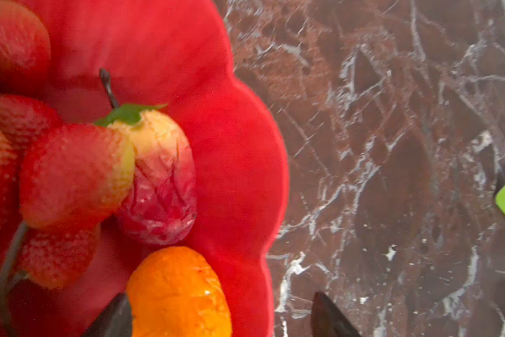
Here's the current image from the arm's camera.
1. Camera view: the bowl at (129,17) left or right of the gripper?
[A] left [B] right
A
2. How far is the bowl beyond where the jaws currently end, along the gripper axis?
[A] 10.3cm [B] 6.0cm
A
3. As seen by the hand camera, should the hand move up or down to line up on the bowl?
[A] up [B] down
A
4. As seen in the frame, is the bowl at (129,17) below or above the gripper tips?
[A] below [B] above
B
